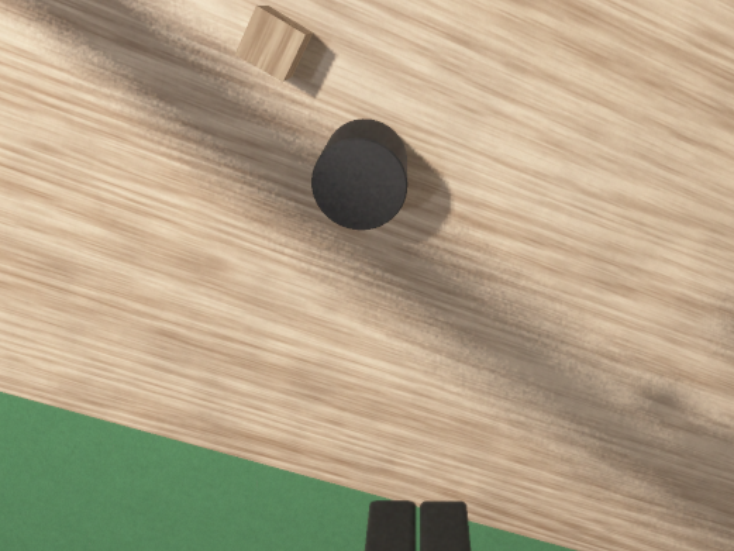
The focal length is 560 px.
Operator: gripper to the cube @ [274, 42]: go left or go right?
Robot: left
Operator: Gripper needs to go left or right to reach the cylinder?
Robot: left
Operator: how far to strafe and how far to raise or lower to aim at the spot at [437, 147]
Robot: right: 1.3 centimeters, up: 1.1 centimeters
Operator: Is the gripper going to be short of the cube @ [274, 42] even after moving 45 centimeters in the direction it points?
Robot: no
